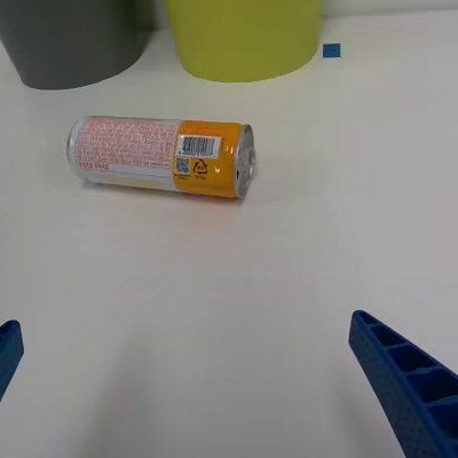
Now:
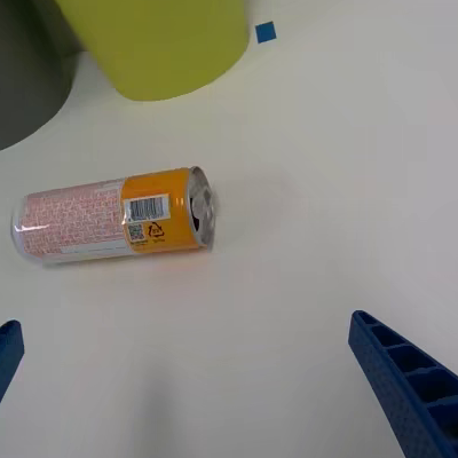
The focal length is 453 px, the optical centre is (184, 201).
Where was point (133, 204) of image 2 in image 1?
[187, 139]
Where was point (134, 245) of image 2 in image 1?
[176, 177]
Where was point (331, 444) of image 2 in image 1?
[317, 373]
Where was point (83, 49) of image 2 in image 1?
[159, 27]
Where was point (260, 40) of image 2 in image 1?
[325, 56]
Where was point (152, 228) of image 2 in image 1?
[198, 165]
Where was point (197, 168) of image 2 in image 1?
[249, 127]
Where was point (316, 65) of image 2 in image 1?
[372, 86]
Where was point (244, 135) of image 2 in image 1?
[293, 125]
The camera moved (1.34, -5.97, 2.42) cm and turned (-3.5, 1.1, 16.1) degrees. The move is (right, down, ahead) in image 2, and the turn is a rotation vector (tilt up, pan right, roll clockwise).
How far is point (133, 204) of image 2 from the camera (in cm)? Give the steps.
Same point in image 1: (187, 139)
Lens distortion: small
Without the rotation = (187, 139) rotated by (3.5, -1.1, -16.1) degrees = (157, 114)
Disparity in y = 114 - 204 = -90 px
Pixels from centre = 114 - 201 = -87 px
Depth = (focal length * move down - pixels from centre * move ahead) / disparity = (453 * (-5.97) - (-87) * 2.42) / (-90) = (-2704.41 - (-210.54)) / (-90) = -2493.87 / (-90) = 27.7 cm
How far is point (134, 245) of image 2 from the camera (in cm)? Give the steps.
Same point in image 1: (176, 177)
Lens distortion: small
Without the rotation = (176, 177) rotated by (3.5, -1.1, -16.1) degrees = (157, 154)
Disparity in y = 154 - 245 = -91 px
Pixels from centre = 154 - 201 = -47 px
Depth = (focal length * move down - pixels from centre * move ahead) / disparity = (453 * (-5.97) - (-47) * 2.42) / (-91) = (-2704.41 - (-113.74)) / (-91) = -2590.67 / (-91) = 28.5 cm
